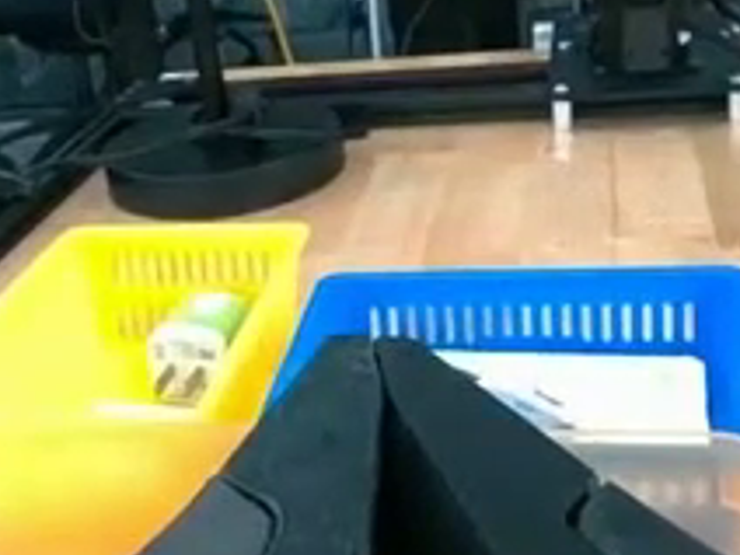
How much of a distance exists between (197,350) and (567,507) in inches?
15.23

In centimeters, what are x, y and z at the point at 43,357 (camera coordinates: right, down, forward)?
(-13.5, 3.3, 45.8)

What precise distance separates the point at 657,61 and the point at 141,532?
1.659 ft

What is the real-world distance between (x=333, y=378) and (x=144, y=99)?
2.549 feet

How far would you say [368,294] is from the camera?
1.404ft

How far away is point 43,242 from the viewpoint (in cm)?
65.0

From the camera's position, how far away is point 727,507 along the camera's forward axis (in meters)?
0.30

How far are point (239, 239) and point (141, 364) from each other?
0.07 metres

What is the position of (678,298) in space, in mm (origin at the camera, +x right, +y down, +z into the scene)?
(108, 7, 414)

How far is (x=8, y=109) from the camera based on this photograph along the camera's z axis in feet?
12.18

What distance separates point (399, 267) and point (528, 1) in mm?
610

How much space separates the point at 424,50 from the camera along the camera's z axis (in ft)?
3.59

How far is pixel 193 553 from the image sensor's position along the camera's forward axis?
6.5 cm

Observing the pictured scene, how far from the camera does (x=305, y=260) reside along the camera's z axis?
58.8cm

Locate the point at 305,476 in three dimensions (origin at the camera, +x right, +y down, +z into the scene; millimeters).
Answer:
(-4, 13, 76)

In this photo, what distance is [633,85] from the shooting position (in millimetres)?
732

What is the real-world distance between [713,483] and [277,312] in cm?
18.4

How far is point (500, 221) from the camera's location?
610 millimetres
